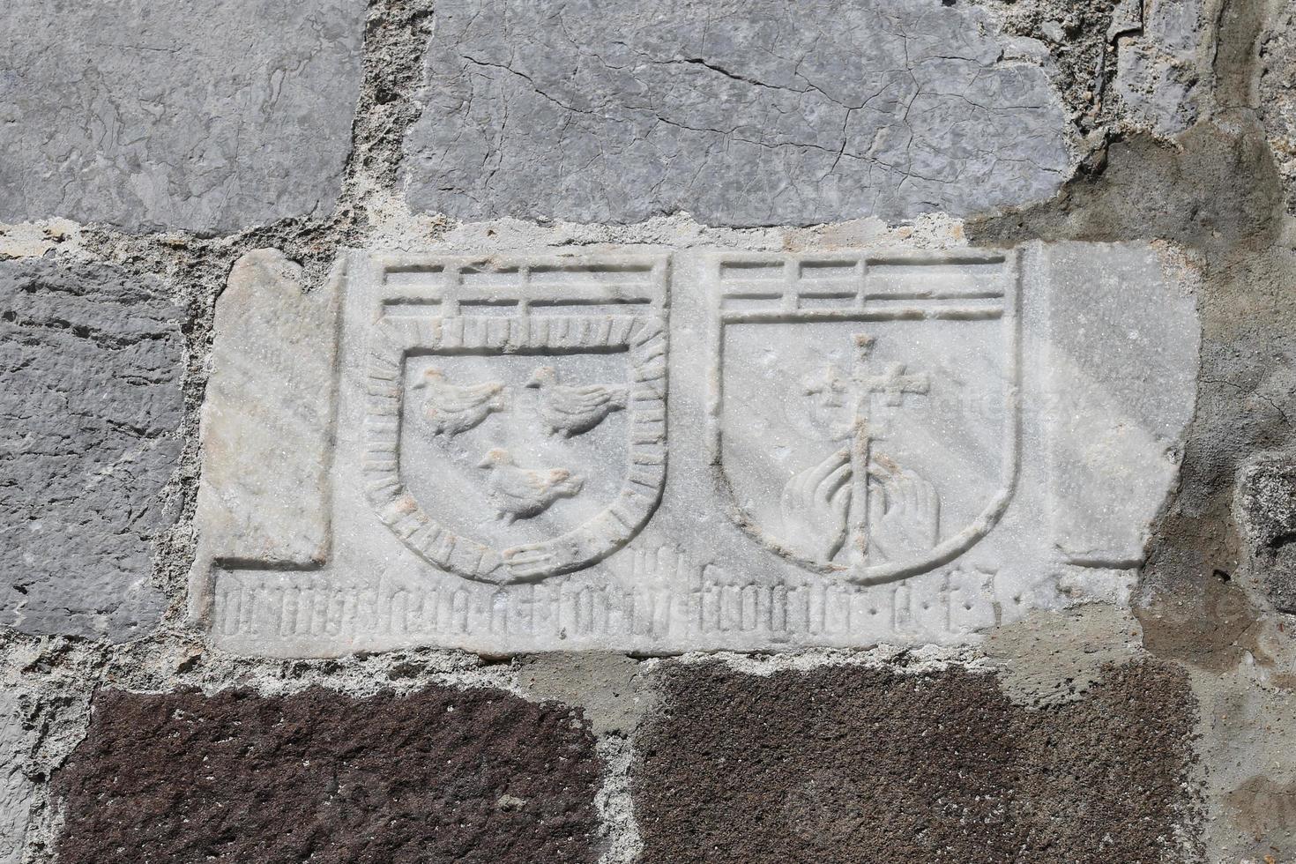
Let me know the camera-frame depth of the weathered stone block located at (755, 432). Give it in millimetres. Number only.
1199
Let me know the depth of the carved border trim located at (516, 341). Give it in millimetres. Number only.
1210
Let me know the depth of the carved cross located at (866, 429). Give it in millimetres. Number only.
1189
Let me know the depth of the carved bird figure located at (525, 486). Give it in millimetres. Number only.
1199
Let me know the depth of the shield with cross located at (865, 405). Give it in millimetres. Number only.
1190
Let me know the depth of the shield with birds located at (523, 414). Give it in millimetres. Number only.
1207
